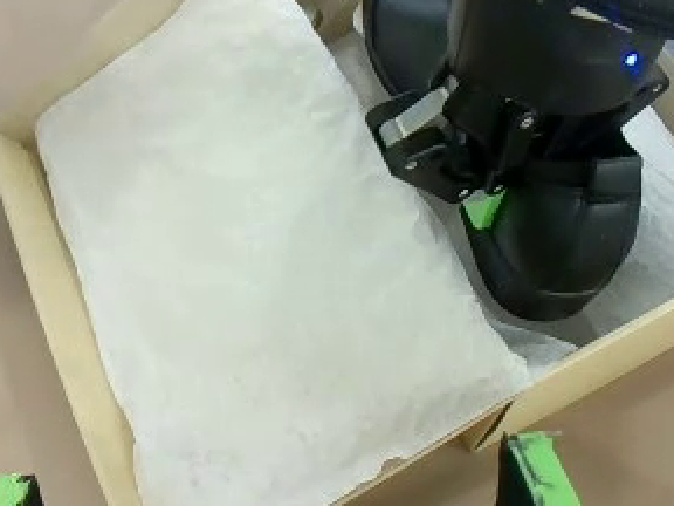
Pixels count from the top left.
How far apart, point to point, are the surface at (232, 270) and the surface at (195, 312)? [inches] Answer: roughly 1.3 inches
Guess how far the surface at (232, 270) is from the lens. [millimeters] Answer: The surface at (232, 270) sits about 473 millimeters away.
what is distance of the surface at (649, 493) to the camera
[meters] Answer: The depth is 0.484 meters.
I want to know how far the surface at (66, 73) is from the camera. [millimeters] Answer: It's 546 millimeters away.
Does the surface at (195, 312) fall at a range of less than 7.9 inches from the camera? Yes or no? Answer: No
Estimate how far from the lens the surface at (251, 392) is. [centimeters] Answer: Somewhere near 45.0 centimeters.
